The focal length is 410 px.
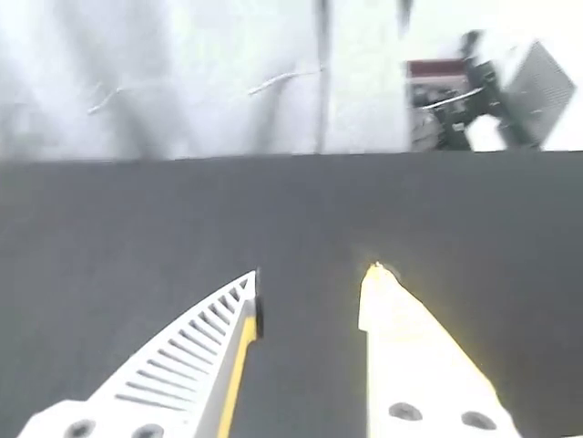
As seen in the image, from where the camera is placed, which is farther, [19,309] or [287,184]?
[287,184]

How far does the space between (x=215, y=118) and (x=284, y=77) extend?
0.094 metres

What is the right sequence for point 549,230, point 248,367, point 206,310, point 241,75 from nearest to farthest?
point 206,310 → point 248,367 → point 549,230 → point 241,75

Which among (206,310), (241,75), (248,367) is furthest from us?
(241,75)

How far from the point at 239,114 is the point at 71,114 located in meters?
0.197

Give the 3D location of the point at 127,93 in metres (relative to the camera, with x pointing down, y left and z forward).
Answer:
(-0.143, 0.185, 0.469)

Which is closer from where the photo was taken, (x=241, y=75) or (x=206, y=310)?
(x=206, y=310)

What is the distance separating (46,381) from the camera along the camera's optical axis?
285 mm

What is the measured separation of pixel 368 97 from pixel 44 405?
0.399 metres

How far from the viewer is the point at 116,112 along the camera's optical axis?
1.591 ft

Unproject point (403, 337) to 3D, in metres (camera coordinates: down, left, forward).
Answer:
(0.028, -0.027, 0.099)

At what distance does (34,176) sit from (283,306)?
32.1cm

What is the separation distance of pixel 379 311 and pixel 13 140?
0.554 meters

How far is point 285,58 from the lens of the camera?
0.431m

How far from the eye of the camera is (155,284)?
0.330 meters

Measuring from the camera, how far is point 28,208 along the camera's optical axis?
0.411 m

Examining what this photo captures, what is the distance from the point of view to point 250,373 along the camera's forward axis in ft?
0.924

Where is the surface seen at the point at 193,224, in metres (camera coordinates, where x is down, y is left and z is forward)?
(0.005, 0.088, 0.371)

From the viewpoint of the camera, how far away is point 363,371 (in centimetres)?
27.7

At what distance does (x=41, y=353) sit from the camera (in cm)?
30.0

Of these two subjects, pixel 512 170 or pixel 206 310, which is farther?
pixel 512 170

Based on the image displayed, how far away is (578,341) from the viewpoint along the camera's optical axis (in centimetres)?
29.0

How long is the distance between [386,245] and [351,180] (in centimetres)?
8.3
